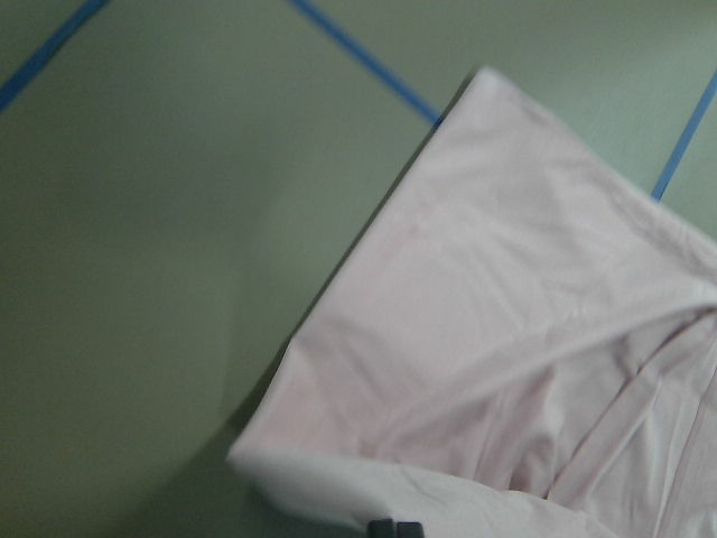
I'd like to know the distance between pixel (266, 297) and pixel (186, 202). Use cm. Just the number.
7.8
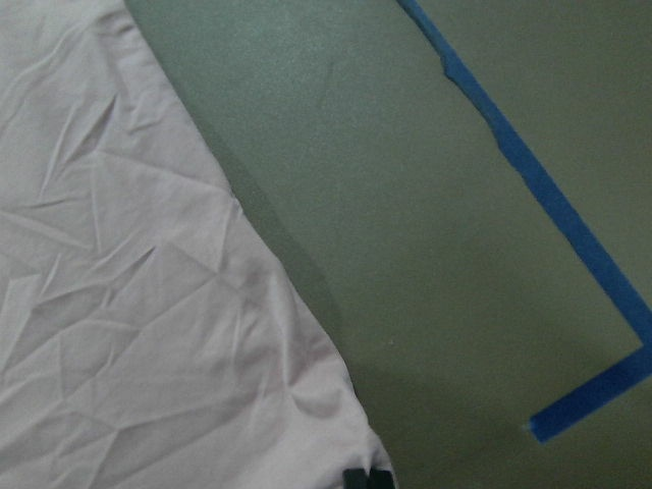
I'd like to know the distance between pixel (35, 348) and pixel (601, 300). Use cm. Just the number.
23.9
